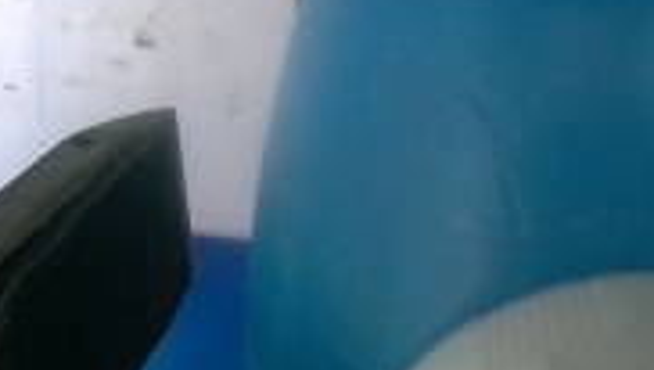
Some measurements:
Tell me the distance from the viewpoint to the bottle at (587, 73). Around 0.060 m
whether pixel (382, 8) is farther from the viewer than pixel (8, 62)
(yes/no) No
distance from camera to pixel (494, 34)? Around 0.062 m
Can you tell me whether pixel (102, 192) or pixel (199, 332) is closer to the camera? Pixel (102, 192)
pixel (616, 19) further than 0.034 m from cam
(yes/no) Yes
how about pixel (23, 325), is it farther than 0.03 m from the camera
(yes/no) Yes
